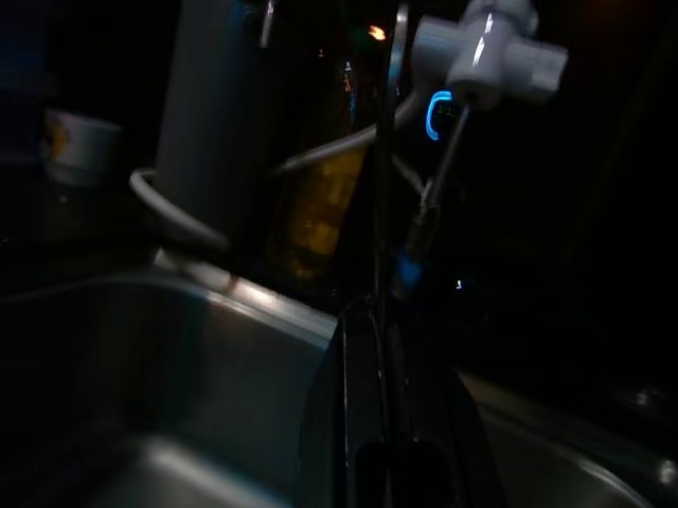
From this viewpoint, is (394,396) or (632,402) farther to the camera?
(632,402)

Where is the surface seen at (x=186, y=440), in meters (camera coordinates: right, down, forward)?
(-0.150, 0.193, 0.424)

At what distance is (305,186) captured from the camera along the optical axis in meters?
0.466

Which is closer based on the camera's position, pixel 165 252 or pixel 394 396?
pixel 394 396

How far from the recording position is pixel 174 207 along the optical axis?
0.390m

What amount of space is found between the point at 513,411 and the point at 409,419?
0.337 metres

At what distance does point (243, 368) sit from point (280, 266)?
118mm

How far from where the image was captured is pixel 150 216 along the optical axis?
0.444 metres

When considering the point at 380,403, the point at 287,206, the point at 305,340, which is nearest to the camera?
the point at 380,403

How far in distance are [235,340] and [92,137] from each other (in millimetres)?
311

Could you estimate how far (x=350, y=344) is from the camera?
85 mm

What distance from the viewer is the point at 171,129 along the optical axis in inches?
16.53

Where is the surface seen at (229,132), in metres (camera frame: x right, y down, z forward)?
(-0.104, -0.110, 0.410)

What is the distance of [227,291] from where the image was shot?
0.420m

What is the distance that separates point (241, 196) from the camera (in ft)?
1.449

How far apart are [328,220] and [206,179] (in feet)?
0.435

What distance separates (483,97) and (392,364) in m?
0.223

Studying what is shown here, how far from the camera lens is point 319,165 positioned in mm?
450

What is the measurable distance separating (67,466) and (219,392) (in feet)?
0.468

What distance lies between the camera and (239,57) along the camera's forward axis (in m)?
0.386

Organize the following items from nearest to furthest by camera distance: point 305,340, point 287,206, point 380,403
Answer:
point 380,403
point 305,340
point 287,206

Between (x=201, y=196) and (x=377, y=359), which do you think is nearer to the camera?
(x=377, y=359)

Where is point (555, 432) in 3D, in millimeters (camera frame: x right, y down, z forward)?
(180, 153, 349)
